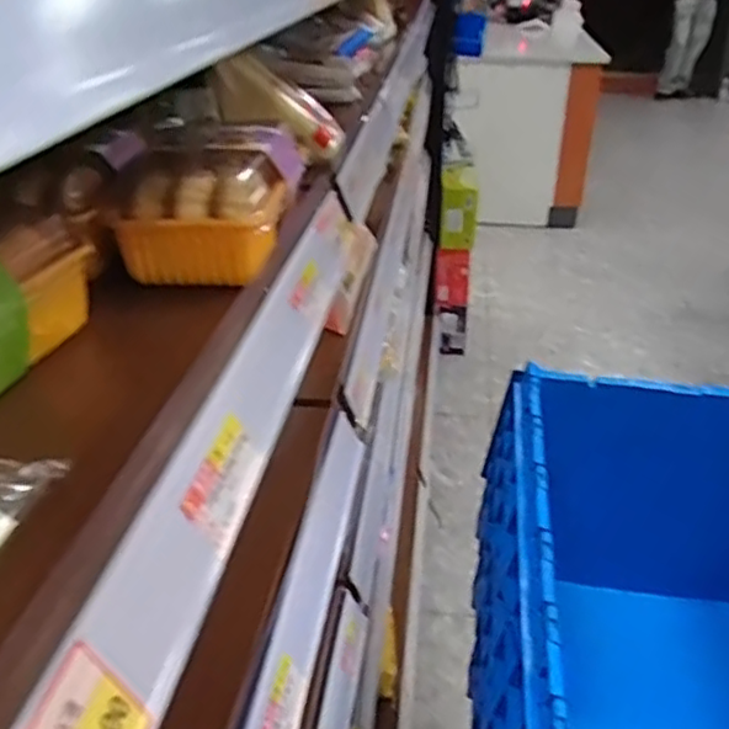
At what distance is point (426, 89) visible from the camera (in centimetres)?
200.2

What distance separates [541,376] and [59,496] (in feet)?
2.798

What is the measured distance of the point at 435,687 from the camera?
1.637 meters

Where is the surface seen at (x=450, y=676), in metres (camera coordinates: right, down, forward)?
(0.188, 0.685, 1.671)

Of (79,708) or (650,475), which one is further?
(650,475)

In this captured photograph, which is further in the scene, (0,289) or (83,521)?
(0,289)

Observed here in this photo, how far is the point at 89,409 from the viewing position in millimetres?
381

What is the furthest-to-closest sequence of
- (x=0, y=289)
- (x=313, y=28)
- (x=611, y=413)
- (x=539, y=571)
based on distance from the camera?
(x=611, y=413) > (x=313, y=28) > (x=539, y=571) > (x=0, y=289)

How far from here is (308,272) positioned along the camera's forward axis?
0.483m

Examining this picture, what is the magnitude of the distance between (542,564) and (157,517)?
1.641 ft

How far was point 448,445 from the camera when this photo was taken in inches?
95.40

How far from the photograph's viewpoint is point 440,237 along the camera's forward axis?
2.642 m

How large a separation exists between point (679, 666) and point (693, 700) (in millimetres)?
46

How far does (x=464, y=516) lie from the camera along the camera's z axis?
223.4cm

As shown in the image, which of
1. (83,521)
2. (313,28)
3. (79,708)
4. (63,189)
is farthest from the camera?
(313,28)

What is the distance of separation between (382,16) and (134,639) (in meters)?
1.204

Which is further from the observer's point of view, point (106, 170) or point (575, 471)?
point (575, 471)

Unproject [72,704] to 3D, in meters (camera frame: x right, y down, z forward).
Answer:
(-0.080, 0.093, 0.208)

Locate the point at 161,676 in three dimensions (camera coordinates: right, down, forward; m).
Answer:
(-0.063, 0.098, 0.239)

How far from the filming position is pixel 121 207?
1.355ft

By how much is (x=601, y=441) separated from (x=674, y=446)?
10.4 cm

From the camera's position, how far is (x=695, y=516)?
3.893 ft

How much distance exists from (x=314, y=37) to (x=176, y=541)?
85.7cm
